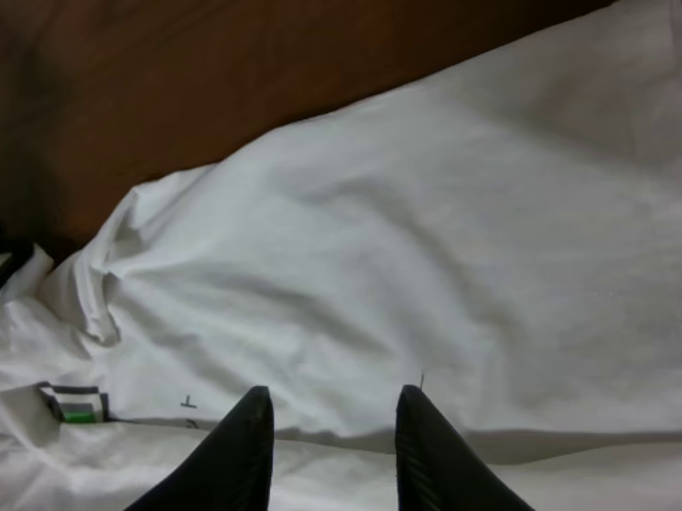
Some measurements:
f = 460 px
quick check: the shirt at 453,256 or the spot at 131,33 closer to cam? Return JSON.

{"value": "shirt at 453,256"}

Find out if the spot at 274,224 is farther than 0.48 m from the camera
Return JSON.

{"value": false}

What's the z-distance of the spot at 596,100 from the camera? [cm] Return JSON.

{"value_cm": 19.4}

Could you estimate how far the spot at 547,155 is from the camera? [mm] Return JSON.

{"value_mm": 202}

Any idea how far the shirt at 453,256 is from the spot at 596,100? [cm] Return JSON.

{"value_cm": 8.9}

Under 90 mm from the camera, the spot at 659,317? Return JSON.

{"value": false}

